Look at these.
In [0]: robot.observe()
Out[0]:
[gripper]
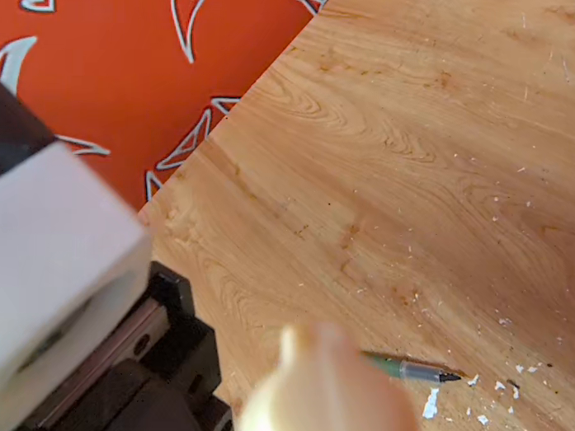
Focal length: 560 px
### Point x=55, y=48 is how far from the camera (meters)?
0.677 m

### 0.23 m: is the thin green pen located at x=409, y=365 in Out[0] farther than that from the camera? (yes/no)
yes

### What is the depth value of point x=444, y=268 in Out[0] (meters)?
0.448 m

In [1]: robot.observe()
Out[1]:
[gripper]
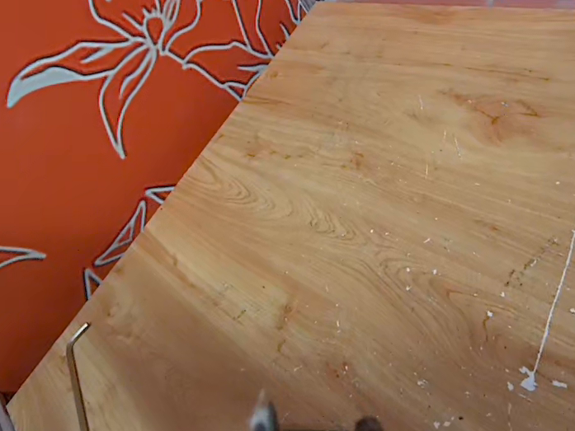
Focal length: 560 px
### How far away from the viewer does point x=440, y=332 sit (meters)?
0.475 m

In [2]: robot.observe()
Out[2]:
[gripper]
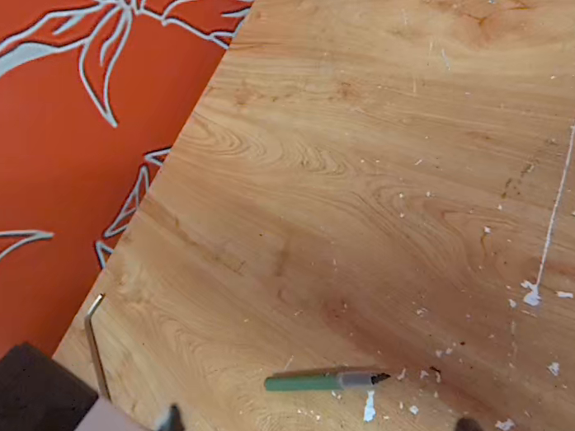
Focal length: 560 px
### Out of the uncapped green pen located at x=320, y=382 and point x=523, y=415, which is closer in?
point x=523, y=415

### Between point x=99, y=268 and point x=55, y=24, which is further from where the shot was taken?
point x=99, y=268

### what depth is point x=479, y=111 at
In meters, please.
0.455 m

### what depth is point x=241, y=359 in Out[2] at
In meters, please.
0.536 m

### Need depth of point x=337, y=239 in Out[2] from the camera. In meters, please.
0.511 m

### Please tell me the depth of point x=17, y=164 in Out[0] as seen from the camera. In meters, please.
0.078 m

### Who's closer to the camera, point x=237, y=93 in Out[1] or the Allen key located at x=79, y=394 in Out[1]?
the Allen key located at x=79, y=394 in Out[1]

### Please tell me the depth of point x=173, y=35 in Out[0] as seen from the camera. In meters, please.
0.741 m

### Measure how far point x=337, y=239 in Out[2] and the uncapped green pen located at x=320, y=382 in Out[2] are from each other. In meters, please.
0.117 m

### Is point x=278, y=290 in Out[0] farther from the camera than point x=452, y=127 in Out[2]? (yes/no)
yes

